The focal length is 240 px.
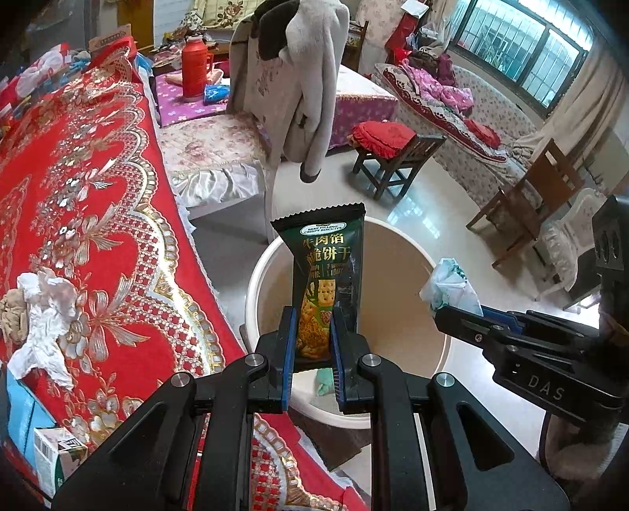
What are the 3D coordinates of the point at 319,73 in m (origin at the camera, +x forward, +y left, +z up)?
(0.418, -0.017, 0.400)

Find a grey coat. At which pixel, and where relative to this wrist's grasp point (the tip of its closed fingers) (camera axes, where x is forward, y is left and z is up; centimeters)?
(303, 79), offset (29.8, 1.8, 42.6)

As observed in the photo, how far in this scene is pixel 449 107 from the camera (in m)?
1.66

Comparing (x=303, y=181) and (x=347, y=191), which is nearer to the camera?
(x=303, y=181)

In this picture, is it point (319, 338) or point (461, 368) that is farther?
point (461, 368)

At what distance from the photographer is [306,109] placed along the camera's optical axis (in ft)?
1.68

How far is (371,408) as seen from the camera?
0.210ft

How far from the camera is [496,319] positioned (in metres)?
0.13

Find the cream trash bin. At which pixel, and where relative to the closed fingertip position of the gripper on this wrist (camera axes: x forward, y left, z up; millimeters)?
[251, 299], offset (107, 60, -8)

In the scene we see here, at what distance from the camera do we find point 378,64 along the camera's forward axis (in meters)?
1.84

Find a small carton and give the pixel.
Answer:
(59, 455)

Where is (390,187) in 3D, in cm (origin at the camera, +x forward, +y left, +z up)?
(149.0, -51.7, 45.6)

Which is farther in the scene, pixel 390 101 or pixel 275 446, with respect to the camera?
pixel 390 101

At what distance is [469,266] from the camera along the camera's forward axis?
4.283 ft

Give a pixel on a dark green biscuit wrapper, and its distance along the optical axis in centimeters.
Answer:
(326, 259), 11.1 centimeters

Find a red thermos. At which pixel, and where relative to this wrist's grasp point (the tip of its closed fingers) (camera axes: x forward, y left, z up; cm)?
(195, 66), offset (61.3, 51.9, 89.3)

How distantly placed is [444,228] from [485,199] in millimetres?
635

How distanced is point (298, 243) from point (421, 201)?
63.83 inches

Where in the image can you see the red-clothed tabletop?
(98,219)

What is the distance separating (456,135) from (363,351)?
213.4 centimetres

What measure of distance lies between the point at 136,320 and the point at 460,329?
9.51 inches

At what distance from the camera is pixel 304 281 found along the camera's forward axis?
112 mm

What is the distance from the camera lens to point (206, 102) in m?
0.87
